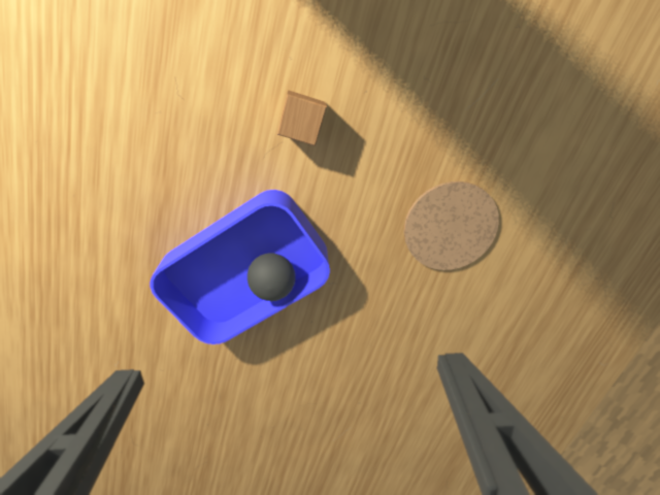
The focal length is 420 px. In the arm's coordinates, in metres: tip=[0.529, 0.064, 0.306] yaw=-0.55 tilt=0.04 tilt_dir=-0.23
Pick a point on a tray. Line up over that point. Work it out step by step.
Tray: at (225, 261)
Going straight down, the gripper lands at: (298, 140)
Offset right in the image ≈ -0.077 m
Offset up in the image ≈ -0.112 m
Image right, in the arm's axes = (cos(yaw), sin(yaw)) = (cos(-0.55), sin(-0.55)) = (0.853, -0.523)
Image up, in the arm's axes = (-sin(yaw), cos(yaw)) = (0.523, 0.853)
Move = offset right × image right + offset up × image up = -0.077 × (0.853, -0.523) + (-0.112) × (0.523, 0.853) = (-0.124, -0.055) m
Goal = tip + move = (0.529, 0.064) + (-0.124, -0.055) = (0.405, 0.009) m
Distance to move = √((-0.124)² + (-0.055)²) = 0.136 m
Lined up before moving (within 0.02 m)? 0.136 ≥ 0.02, so no
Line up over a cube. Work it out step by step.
Cube: at (301, 118)
Going straight down, the gripper lands at: (298, 140)
Offset right in the image ≈ 0.003 m
Offset up in the image ≈ 0.017 m
Image right, in the arm's axes = (cos(yaw), sin(yaw)) = (cos(-0.55), sin(-0.55)) = (0.853, -0.523)
Image up, in the arm's axes = (-sin(yaw), cos(yaw)) = (0.523, 0.853)
Move = offset right × image right + offset up × image up = 0.003 × (0.853, -0.523) + 0.017 × (0.523, 0.853) = (0.011, 0.013) m
Goal = tip + move = (0.529, 0.064) + (0.011, 0.013) = (0.540, 0.077) m
Distance to move = √(0.011² + 0.013²) = 0.017 m
Lined up before moving (within 0.02 m)? 0.017 < 0.02, so yes
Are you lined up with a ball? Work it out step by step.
Ball: at (270, 276)
Going straight down, the gripper lands at: (298, 140)
Offset right in the image ≈ -0.032 m
Offset up in the image ≈ -0.109 m
Image right, in the arm's axes = (cos(yaw), sin(yaw)) = (cos(-0.55), sin(-0.55)) = (0.853, -0.523)
Image up, in the arm's axes = (-sin(yaw), cos(yaw)) = (0.523, 0.853)
Move = offset right × image right + offset up × image up = -0.032 × (0.853, -0.523) + (-0.109) × (0.523, 0.853) = (-0.084, -0.076) m
Goal = tip + move = (0.529, 0.064) + (-0.084, -0.076) = (0.445, -0.012) m
Distance to move = √((-0.084)² + (-0.076)²) = 0.113 m
Lined up (within 0.02 m)? 0.113 ≥ 0.02, so no
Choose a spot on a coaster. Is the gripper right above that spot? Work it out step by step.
Coaster: at (451, 225)
Going straight down, the gripper lands at: (298, 140)
Offset right in the image ≈ 0.132 m
Offset up in the image ≈ -0.089 m
Image right, in the arm's axes = (cos(yaw), sin(yaw)) = (cos(-0.55), sin(-0.55)) = (0.853, -0.523)
Image up, in the arm's axes = (-sin(yaw), cos(yaw)) = (0.523, 0.853)
Move = offset right × image right + offset up × image up = 0.132 × (0.853, -0.523) + (-0.089) × (0.523, 0.853) = (0.066, -0.145) m
Goal = tip + move = (0.529, 0.064) + (0.066, -0.145) = (0.595, -0.081) m
Distance to move = √(0.066² + (-0.145)²) = 0.159 m
Lined up (within 0.02 m)? 0.159 ≥ 0.02, so no
